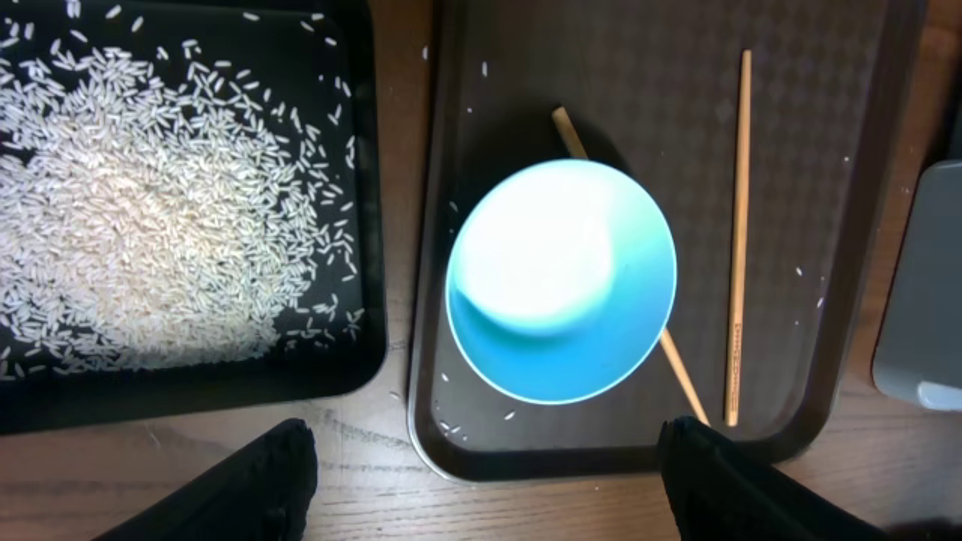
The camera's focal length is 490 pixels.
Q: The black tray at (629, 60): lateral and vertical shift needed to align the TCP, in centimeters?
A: right 8.1 centimetres, then up 5.8 centimetres
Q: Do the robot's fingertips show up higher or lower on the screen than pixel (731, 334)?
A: lower
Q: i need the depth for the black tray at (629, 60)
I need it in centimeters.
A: ~27.1 centimetres
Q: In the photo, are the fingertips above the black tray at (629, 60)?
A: no
